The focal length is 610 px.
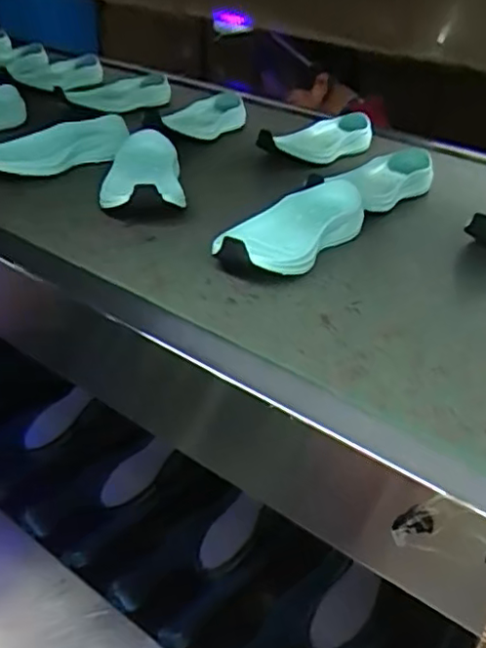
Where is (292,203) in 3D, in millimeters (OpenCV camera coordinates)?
(53, -126, 668)

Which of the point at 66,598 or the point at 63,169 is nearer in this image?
the point at 66,598

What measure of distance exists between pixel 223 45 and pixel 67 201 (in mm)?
941

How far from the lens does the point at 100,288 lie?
1.785 feet

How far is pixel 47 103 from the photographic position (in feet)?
3.361

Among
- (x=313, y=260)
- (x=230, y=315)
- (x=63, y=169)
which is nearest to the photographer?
(x=230, y=315)

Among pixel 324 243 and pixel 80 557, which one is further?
pixel 80 557

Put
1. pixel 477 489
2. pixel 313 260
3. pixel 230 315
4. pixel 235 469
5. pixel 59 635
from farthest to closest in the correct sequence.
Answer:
pixel 235 469 > pixel 59 635 > pixel 313 260 > pixel 230 315 > pixel 477 489

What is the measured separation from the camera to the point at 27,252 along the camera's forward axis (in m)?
0.576

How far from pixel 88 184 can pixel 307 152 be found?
311 millimetres

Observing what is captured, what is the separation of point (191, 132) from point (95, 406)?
461 millimetres

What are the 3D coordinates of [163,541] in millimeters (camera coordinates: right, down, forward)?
(-114, 310, 858)

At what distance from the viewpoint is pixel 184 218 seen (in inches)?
26.36

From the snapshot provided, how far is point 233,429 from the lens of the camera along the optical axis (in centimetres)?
87.8

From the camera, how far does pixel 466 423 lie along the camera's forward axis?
40.1 cm

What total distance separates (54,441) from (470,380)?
0.775m

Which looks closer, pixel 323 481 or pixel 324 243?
pixel 324 243

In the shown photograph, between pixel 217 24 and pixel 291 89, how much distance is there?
24.5 centimetres

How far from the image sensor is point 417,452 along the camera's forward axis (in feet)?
1.217

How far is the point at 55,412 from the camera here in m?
1.048

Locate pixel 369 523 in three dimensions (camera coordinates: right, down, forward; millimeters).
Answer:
(172, 272, 803)

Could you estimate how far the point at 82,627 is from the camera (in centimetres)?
68.6

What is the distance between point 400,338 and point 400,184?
35.0 centimetres
